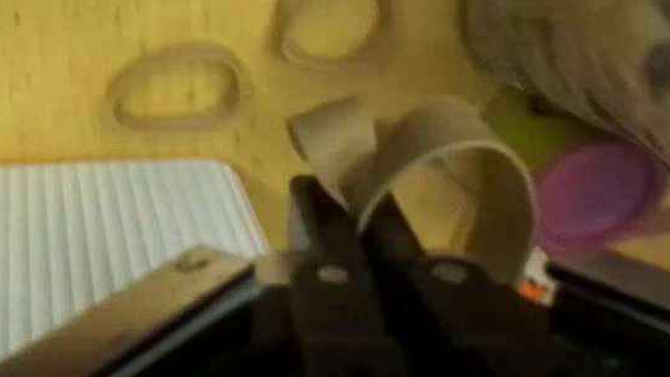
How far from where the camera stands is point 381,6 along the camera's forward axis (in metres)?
0.323

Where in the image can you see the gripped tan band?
(418,131)

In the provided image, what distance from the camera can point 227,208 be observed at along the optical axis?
32.1 cm

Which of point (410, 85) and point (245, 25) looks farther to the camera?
point (410, 85)

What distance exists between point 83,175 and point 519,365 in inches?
9.85

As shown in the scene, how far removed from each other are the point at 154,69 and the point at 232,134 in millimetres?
41

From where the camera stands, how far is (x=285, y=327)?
12.2 cm

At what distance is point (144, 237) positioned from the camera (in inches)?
11.75

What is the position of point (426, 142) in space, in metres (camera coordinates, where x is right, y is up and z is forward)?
(0.016, 0.008, 0.163)

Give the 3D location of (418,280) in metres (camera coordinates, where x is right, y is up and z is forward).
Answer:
(0.011, -0.013, 0.129)

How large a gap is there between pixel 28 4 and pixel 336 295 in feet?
0.684

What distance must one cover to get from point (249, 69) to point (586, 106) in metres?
0.114

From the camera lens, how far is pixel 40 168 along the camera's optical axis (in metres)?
0.325

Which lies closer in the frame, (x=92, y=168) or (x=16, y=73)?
(x=16, y=73)

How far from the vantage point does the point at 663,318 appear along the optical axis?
12.3 cm

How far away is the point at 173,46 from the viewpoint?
31.0 centimetres

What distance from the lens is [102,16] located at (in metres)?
0.297
